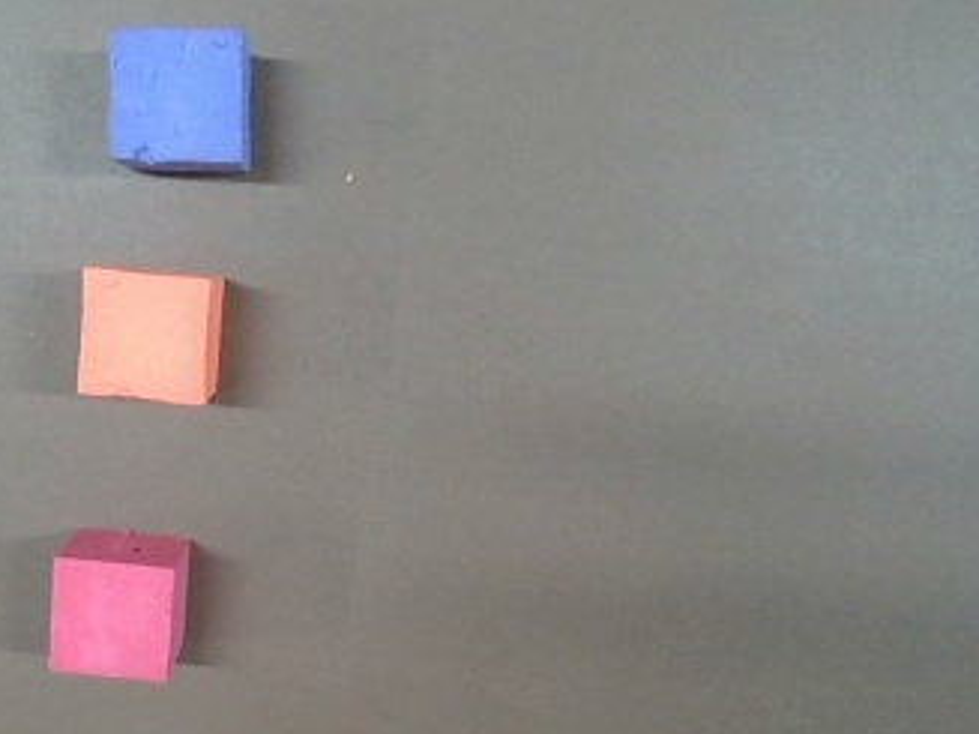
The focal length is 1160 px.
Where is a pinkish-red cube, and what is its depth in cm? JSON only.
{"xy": [121, 606], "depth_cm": 56.9}
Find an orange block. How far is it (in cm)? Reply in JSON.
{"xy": [157, 334], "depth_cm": 54.3}
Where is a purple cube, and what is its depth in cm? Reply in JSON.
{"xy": [178, 100], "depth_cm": 52.7}
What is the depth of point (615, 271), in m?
0.596
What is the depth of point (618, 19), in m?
0.575
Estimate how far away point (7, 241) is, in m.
0.595
